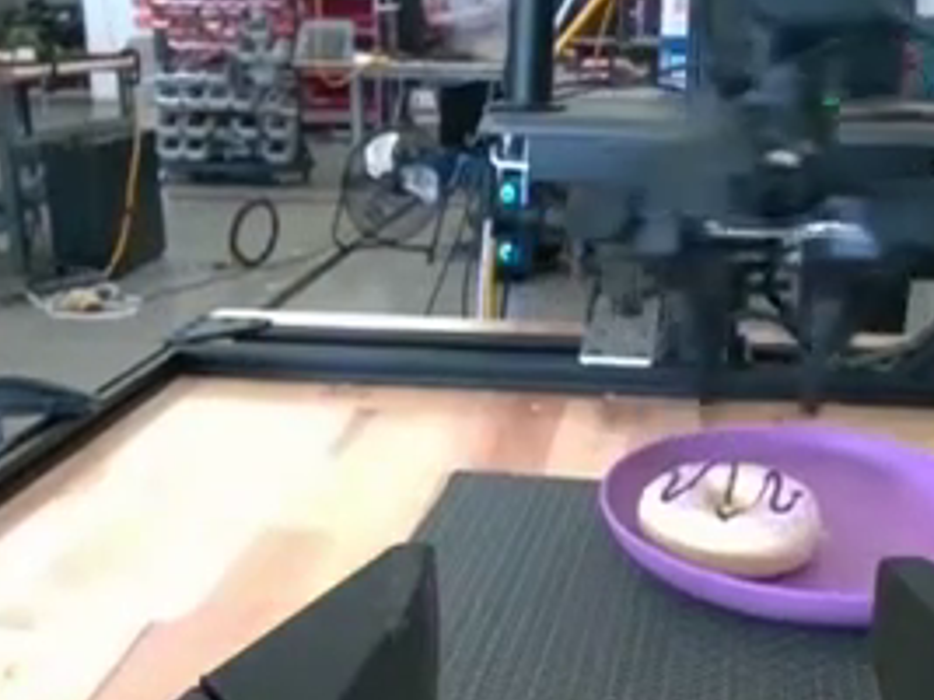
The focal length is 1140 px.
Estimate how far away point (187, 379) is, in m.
0.789
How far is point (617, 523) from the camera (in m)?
0.505
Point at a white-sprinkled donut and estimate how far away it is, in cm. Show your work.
Position in the image: (725, 512)
Endpoints: (638, 519), (820, 519)
Size in pixels = 820 - 638 = 182 px
True size ≈ 8.1 cm
Depth = focal length × true size / size in pixels = 1140 × 8.1 / 182 = 50.7 cm
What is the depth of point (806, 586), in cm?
49.5
